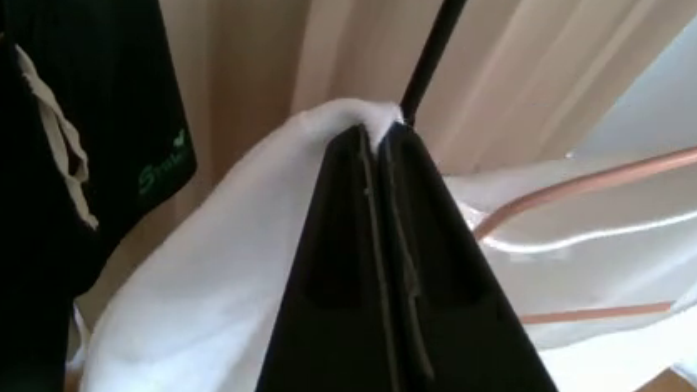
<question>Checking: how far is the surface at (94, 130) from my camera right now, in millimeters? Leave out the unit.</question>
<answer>428</answer>
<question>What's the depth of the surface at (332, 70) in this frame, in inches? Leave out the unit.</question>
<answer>31.9</answer>
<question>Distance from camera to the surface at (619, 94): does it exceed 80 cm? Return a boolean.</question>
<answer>true</answer>
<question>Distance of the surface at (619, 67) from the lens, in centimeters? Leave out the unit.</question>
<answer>127.3</answer>
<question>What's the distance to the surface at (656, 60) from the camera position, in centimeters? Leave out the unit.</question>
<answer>132.8</answer>
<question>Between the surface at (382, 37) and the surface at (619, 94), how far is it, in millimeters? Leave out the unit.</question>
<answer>914</answer>
